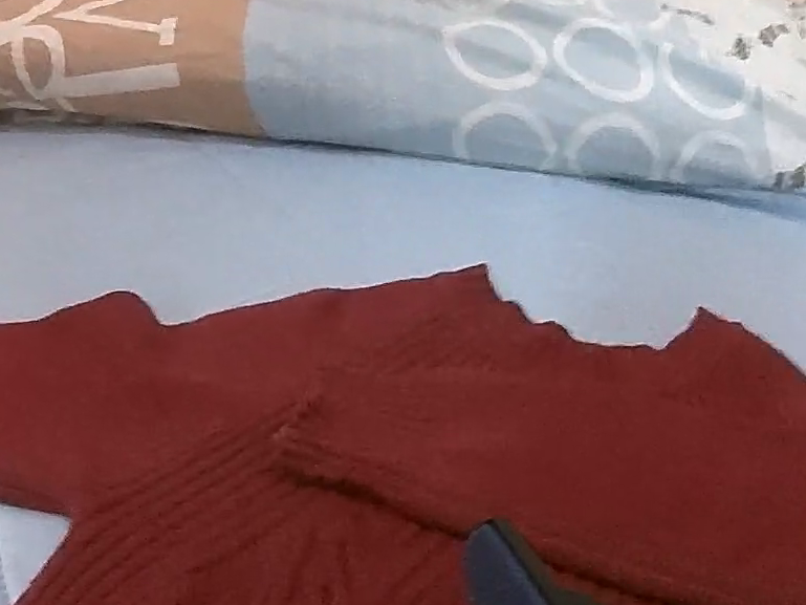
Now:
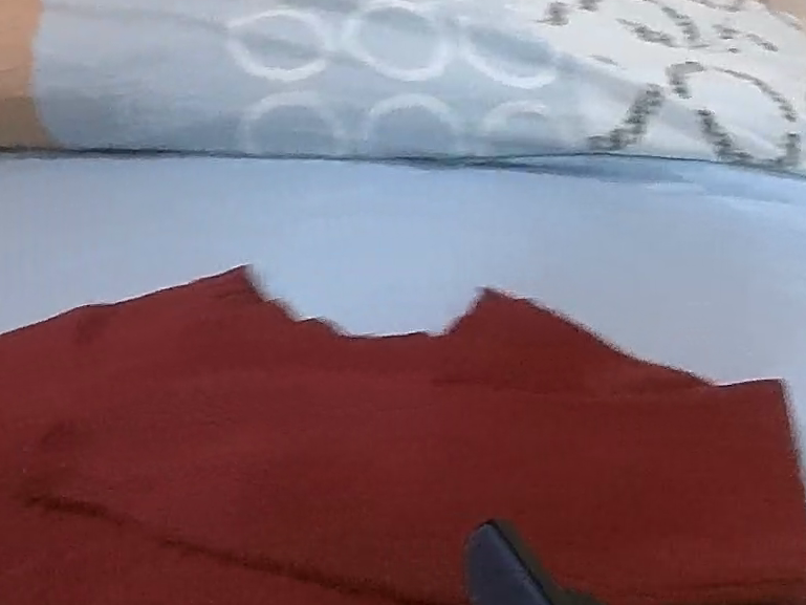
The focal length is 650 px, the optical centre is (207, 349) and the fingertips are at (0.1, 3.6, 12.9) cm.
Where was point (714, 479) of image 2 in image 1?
out of view
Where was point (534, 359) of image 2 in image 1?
[737, 380]
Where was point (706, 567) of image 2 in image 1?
out of view
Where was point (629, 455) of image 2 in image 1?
out of view
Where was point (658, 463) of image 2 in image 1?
out of view
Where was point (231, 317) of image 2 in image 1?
[470, 313]
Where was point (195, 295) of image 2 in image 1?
[435, 288]
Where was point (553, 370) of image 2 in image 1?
[753, 392]
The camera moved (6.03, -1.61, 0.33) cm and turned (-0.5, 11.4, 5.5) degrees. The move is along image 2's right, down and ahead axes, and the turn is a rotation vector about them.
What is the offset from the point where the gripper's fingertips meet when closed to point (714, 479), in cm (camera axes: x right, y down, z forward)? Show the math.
In image 1: out of view, so can't triangulate
Depth by eye ≈ 22.9 cm
Right of the camera ≈ 23.5 cm
Down from the camera ≈ 6.1 cm
From the fingertips = (right, down, depth) - fingertips = (23.5, 6.1, 22.9) - (0.1, 3.6, 12.9) = (23.4, 2.5, 10.0) cm
Between the fingers? no
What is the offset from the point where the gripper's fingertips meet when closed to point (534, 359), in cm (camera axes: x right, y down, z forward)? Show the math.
In image 1: (737, 380)
Lens distortion: too large to triangulate
Depth by eye ≈ 31.1 cm
Right of the camera ≈ 17.2 cm
Down from the camera ≈ 0.5 cm
From the fingertips = (right, down, depth) - fingertips = (17.2, 0.5, 31.1) - (0.1, 3.6, 12.9) = (17.1, -3.1, 18.2) cm
Between the fingers? no
